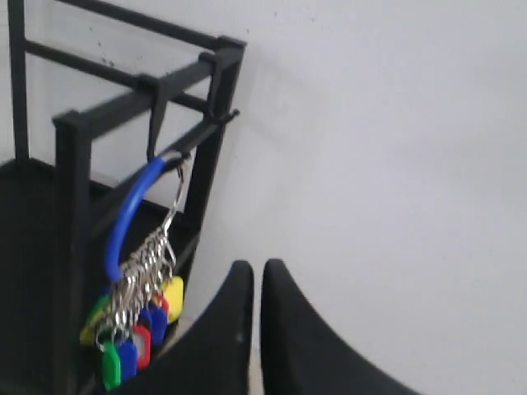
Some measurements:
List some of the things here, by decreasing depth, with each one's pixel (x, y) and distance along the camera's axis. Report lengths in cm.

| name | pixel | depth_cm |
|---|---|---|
| colorful key tag | [173, 290] | 31.5 |
| colorful key tag | [159, 318] | 29.8 |
| colorful key tag | [142, 336] | 27.8 |
| colorful key tag | [128, 352] | 26.3 |
| colorful key tag | [87, 336] | 26.0 |
| colorful key tag | [111, 364] | 25.6 |
| silver metal key ring | [106, 327] | 25.4 |
| blue plastic hook | [154, 169] | 21.7 |
| black metal rack | [60, 141] | 16.9 |

